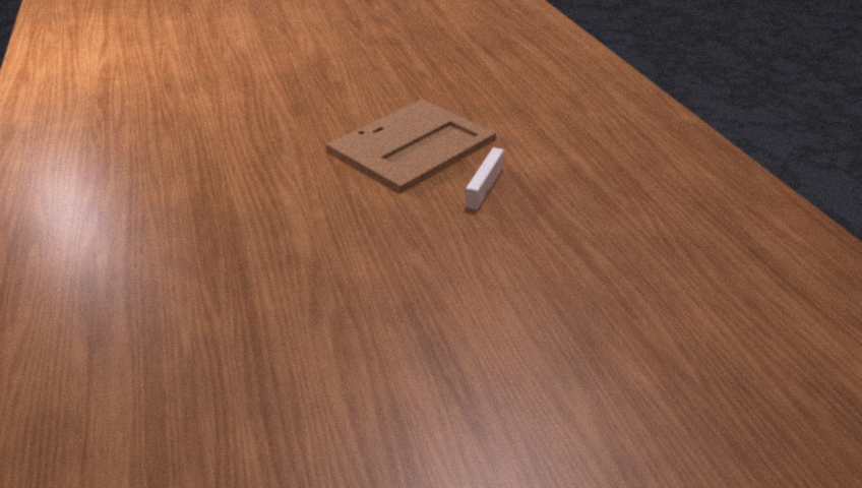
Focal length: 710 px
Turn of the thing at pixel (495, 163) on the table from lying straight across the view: 68 deg
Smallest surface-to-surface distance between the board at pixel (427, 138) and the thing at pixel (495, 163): 31 mm
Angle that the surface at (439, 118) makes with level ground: 0 deg
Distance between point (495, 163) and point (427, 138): 102 mm
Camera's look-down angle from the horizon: 39 deg
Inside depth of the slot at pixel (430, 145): 5 mm
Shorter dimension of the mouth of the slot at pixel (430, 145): 41 mm
